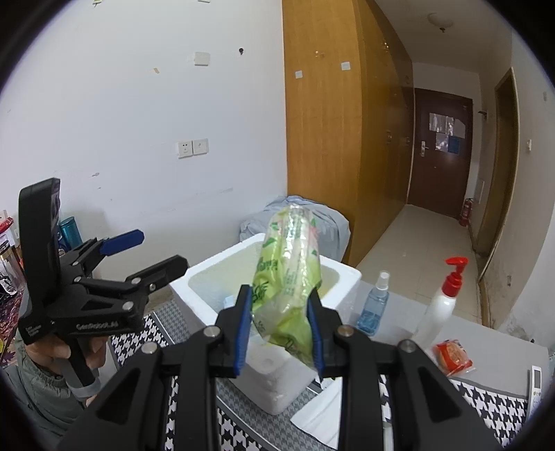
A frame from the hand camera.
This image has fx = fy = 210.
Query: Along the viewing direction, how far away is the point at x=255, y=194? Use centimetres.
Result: About 143.2 centimetres.
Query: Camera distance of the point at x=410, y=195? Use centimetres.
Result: About 308.4 centimetres.
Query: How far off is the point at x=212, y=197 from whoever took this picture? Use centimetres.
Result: About 118.9 centimetres.
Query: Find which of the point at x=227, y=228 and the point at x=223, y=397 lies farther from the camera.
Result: The point at x=227, y=228.
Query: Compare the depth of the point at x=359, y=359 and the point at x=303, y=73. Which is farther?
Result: The point at x=303, y=73.
